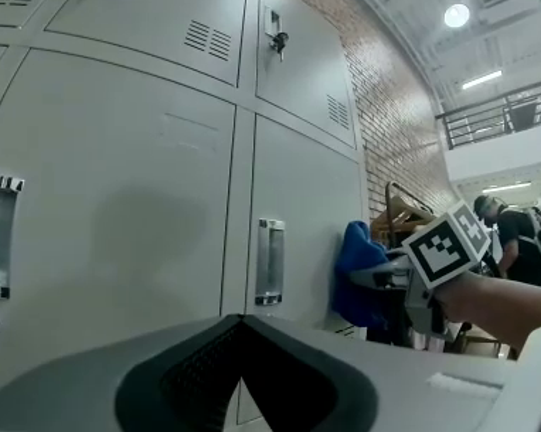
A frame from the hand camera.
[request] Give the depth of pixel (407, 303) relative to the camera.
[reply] 23.8 cm
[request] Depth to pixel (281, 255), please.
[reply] 27.7 cm
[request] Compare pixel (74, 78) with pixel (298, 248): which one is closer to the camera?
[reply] Pixel (74, 78)
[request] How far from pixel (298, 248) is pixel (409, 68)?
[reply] 539.0 cm
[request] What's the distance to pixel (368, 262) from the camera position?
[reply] 30.0 cm
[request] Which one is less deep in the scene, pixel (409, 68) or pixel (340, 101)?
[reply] Pixel (340, 101)
